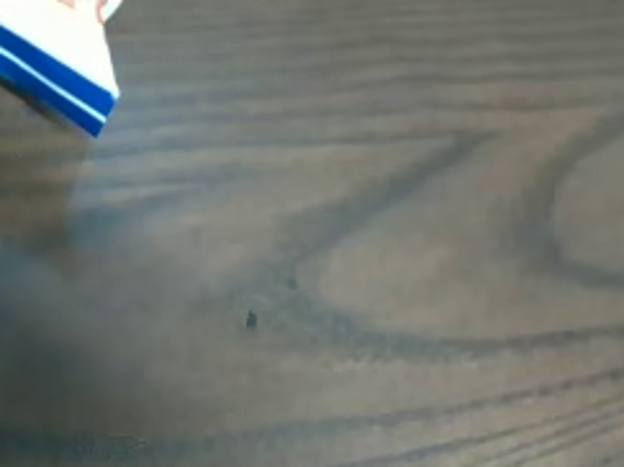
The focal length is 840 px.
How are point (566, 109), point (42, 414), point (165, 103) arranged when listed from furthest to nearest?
point (566, 109) → point (165, 103) → point (42, 414)

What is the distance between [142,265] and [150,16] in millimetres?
85

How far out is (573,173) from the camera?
0.306 metres

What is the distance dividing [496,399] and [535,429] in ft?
0.050

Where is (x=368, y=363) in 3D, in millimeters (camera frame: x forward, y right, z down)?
(248, 16, 38)

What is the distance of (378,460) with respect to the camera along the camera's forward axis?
9.36 inches

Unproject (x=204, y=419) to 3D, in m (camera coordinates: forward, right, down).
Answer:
(0.223, -0.029, 0.050)

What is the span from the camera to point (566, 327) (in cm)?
28.0

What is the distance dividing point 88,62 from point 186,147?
53mm

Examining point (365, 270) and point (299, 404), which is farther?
point (365, 270)

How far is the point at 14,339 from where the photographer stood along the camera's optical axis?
0.211 m

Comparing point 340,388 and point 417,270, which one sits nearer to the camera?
point 340,388

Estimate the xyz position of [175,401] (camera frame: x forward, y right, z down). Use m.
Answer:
(0.221, -0.037, 0.045)

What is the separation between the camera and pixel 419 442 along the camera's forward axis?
245 mm

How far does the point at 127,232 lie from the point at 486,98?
14.2cm

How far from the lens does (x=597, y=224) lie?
0.987 ft

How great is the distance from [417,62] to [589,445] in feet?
0.453

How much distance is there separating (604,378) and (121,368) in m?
0.156

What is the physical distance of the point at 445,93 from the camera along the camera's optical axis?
11.71 inches

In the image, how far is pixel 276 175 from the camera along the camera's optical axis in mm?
259

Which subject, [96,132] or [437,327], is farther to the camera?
[437,327]

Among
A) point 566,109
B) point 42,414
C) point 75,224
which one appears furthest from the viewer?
point 566,109

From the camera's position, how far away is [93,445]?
0.209 meters
